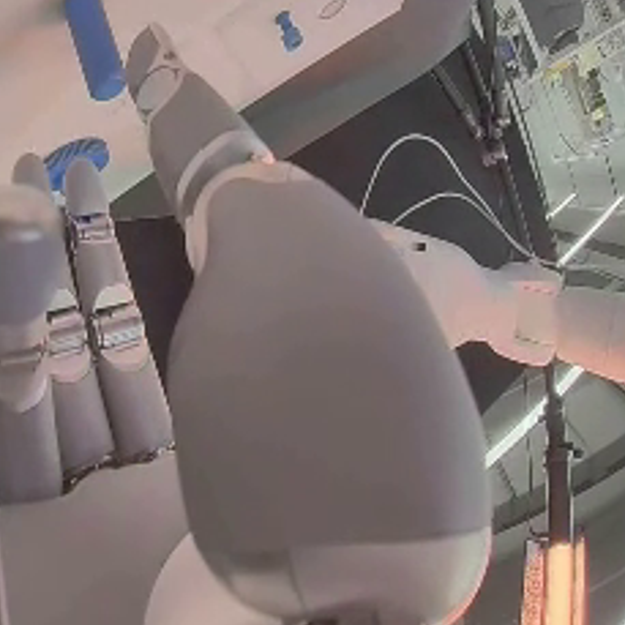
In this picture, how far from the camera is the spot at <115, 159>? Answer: Roughly 293 millimeters.
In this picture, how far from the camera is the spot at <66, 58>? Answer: Roughly 141 millimeters.
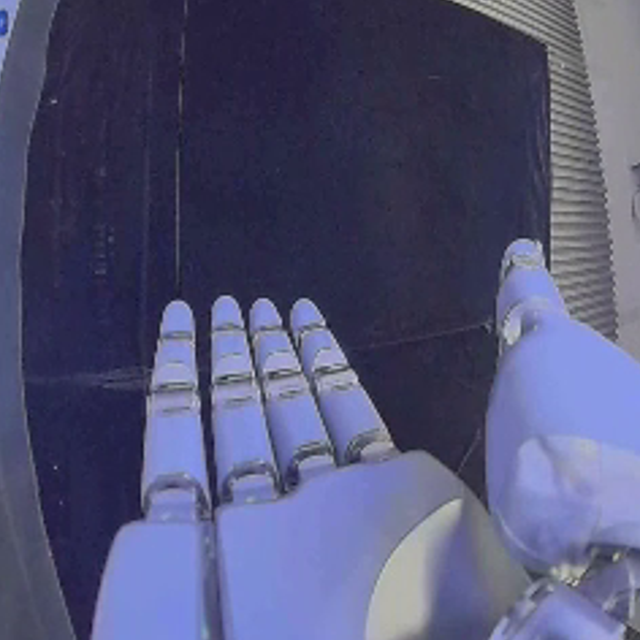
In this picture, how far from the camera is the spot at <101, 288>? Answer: Roughly 694 millimeters.
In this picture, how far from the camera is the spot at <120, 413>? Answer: Roughly 685 millimeters.
